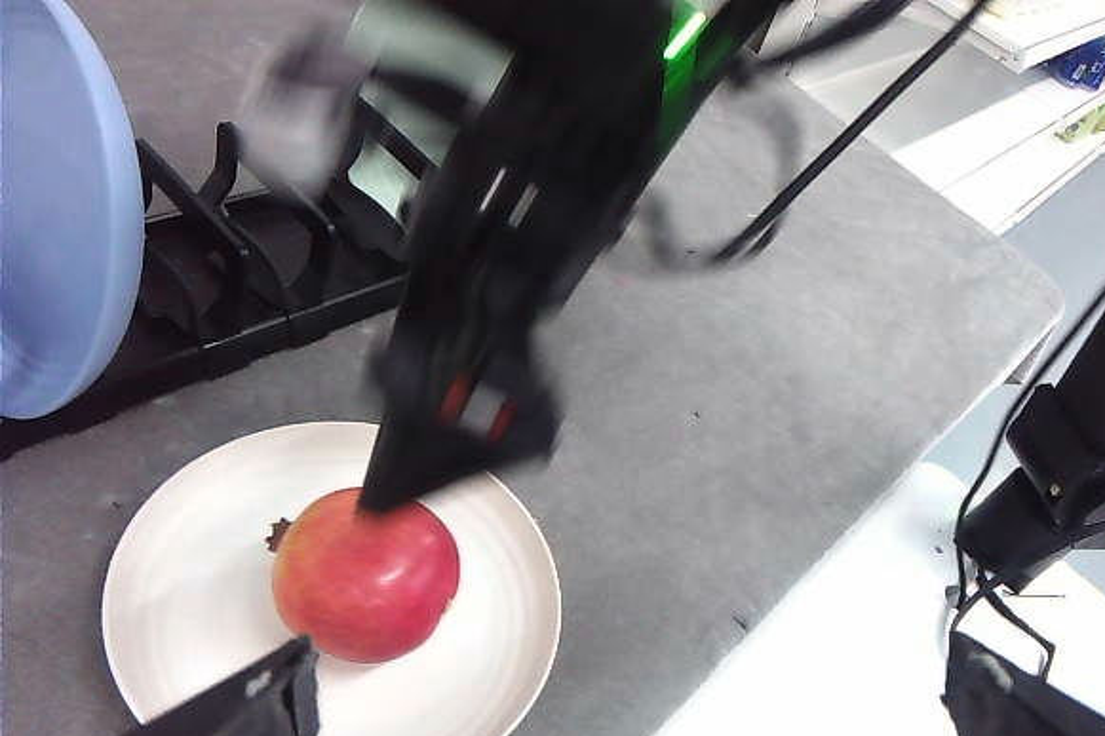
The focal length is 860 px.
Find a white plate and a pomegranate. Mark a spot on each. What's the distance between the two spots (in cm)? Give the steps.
White plate: pixel (411, 721), depth ~ 40.0 cm
Pomegranate: pixel (366, 581), depth ~ 36.5 cm
Gap in the image plane ~ 7.1 cm
Depth gap = 40.0 - 36.5 = 3.5 cm
Total distance = sqrt(gap in the image plane**2 + depth gap**2) = sqrt(7.1**2 + 3.5**2) = 7.9 cm
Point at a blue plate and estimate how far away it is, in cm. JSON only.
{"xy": [69, 166], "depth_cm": 37.7}
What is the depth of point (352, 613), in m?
0.363
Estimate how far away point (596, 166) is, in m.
0.269
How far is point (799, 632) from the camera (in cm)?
51.6
